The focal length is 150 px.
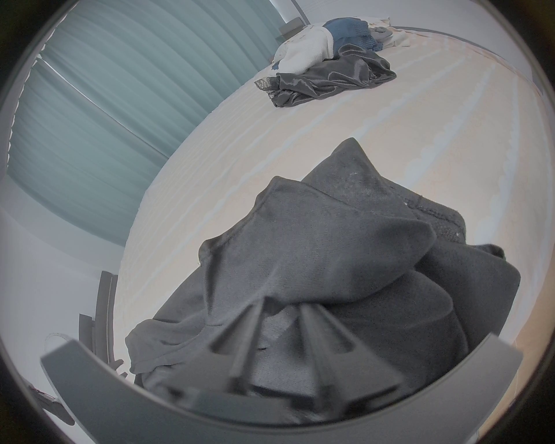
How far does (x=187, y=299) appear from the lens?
0.605 feet

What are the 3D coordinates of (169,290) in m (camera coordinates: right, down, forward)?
(-0.190, 0.121, 0.217)

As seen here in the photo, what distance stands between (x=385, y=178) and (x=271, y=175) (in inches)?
5.14

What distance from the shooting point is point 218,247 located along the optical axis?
0.186 metres

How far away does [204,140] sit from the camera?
0.508m

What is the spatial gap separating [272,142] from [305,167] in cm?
10.0

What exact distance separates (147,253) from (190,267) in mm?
319

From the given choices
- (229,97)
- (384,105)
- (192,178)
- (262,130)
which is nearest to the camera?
(384,105)

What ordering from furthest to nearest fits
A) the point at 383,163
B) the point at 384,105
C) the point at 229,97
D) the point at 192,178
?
1. the point at 229,97
2. the point at 192,178
3. the point at 384,105
4. the point at 383,163

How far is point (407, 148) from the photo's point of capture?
0.107m

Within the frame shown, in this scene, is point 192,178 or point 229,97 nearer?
point 192,178

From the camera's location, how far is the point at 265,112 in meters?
0.305

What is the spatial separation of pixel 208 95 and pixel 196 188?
1.299 m

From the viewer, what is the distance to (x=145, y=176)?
1.217 meters

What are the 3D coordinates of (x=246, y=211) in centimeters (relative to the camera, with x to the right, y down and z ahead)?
(-3.8, -1.4, 18.5)

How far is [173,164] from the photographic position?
0.715m

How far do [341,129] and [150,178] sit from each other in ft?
5.996

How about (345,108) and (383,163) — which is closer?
(383,163)

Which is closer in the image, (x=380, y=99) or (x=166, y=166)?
(x=380, y=99)

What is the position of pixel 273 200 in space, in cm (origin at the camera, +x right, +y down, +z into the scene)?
(-0.5, -2.5, 17.1)

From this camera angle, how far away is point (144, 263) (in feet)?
1.159

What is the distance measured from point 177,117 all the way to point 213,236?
148.5cm

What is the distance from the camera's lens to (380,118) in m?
0.135
